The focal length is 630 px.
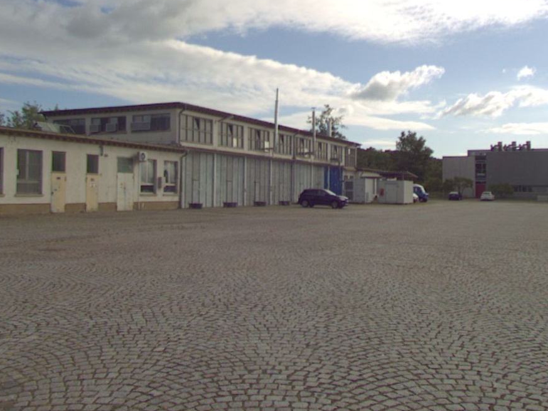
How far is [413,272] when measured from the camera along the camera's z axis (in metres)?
10.8

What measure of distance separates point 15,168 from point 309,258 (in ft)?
74.1

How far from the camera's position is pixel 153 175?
41278mm

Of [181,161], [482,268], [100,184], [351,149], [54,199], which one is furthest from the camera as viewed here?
[351,149]

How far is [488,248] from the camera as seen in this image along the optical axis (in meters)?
16.9

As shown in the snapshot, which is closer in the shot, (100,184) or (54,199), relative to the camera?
(54,199)

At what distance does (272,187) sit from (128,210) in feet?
69.7

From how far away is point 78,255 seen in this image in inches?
515

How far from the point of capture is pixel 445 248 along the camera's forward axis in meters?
16.6

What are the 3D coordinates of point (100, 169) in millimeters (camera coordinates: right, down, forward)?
(-10094, -2089, 36336)

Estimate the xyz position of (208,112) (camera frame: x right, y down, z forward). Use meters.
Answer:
(-4.91, -6.81, 46.86)

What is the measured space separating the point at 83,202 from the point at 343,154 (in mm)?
45378

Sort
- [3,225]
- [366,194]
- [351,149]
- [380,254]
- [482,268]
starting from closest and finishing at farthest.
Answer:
[482,268] → [380,254] → [3,225] → [366,194] → [351,149]

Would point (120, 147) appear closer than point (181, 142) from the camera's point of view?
Yes

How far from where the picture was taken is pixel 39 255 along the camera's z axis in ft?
42.2

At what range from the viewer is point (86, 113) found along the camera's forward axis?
4677 centimetres

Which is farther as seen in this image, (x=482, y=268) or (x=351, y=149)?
(x=351, y=149)

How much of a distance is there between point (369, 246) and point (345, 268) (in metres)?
5.60

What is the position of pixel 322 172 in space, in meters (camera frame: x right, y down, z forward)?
(5.50, -3.65, 70.28)

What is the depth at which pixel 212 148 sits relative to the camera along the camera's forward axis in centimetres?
4827

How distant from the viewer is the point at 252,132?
5436 centimetres

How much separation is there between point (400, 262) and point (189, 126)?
115ft

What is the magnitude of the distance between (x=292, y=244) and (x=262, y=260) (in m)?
4.52
